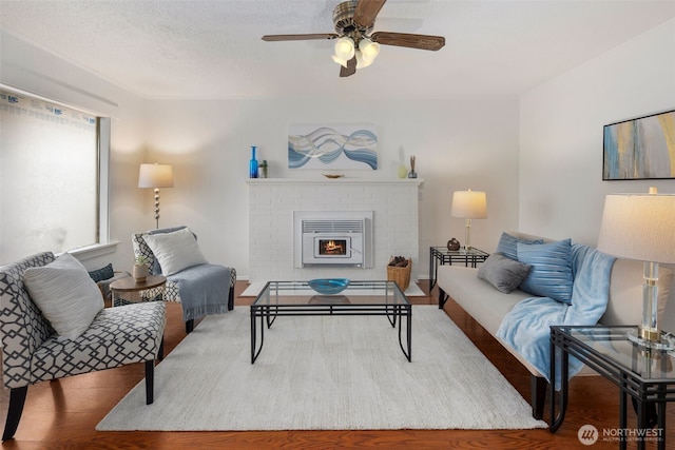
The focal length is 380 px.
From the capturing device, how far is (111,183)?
4.29 meters

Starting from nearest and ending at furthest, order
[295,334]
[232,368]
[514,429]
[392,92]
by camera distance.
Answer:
[514,429]
[232,368]
[295,334]
[392,92]

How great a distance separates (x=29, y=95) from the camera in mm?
3146

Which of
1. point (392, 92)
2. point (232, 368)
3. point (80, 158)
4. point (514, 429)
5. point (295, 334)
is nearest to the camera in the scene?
point (514, 429)

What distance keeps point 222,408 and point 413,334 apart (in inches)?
64.7

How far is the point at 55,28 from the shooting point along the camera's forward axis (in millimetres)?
2918

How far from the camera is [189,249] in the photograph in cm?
370

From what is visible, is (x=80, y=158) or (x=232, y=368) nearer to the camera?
(x=232, y=368)

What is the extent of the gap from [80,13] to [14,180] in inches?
56.7

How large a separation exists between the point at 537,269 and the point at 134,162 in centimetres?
460

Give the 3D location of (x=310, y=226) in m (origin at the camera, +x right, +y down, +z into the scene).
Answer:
(-0.34, 0.01, 4.89)

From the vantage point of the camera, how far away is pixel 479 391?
7.33 feet

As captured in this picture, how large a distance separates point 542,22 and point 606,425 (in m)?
2.64

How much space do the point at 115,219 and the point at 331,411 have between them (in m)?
3.63

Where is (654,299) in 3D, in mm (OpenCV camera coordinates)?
(1412, 334, 1701)

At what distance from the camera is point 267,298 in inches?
115

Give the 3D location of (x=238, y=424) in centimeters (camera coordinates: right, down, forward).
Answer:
(-50, 101, 193)

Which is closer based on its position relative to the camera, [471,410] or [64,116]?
[471,410]

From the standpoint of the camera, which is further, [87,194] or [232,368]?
[87,194]

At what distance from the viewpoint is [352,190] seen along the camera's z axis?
16.0ft

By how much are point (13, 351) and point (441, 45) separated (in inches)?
112

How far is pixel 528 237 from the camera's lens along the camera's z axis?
333 centimetres

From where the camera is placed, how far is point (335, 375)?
2426 millimetres
